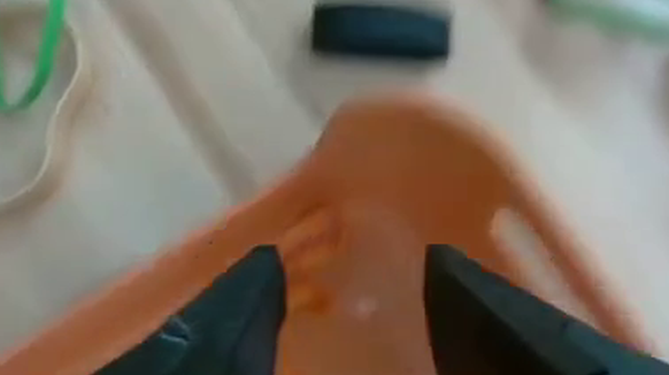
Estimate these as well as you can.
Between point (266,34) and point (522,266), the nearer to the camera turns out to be point (522,266).
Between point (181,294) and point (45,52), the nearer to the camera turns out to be point (181,294).
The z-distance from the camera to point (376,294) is 21.3 centimetres.
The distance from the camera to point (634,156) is 24.1 centimetres.
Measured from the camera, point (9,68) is 21.7 centimetres away.
